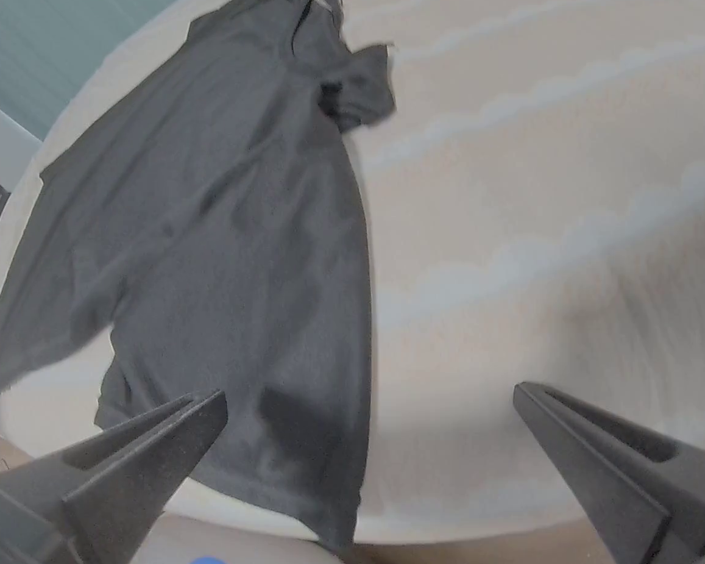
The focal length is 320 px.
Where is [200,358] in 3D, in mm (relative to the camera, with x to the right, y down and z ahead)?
(-68, 36, 135)

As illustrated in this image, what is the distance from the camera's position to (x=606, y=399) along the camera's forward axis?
3.15 inches

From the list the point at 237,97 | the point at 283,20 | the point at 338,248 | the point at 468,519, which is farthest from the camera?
the point at 283,20

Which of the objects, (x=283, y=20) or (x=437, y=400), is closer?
(x=437, y=400)

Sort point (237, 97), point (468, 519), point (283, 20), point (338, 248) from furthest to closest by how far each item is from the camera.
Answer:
point (283, 20) → point (237, 97) → point (338, 248) → point (468, 519)

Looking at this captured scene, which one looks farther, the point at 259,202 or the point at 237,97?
the point at 237,97

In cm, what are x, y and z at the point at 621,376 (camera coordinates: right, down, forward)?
(8.4, 3.3, 8.0)

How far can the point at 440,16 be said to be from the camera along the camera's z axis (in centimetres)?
17.1

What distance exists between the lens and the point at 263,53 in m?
0.238

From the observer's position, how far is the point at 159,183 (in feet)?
0.693

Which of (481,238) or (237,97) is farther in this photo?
(237,97)

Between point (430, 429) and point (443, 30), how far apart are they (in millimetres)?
225

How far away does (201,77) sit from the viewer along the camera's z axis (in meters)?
0.271

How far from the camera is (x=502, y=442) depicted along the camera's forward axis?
9.0 cm

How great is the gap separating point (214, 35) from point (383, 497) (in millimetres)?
457

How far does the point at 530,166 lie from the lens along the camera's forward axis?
113mm

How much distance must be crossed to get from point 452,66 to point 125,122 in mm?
379

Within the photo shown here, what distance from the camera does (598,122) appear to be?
10.5 cm

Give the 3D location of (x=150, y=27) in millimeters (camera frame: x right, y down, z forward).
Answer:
(-719, -851, 760)

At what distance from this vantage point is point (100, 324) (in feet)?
0.597

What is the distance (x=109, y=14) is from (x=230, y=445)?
205.1 centimetres

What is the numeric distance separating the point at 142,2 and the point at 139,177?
1.697 meters

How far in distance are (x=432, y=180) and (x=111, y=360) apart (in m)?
0.207
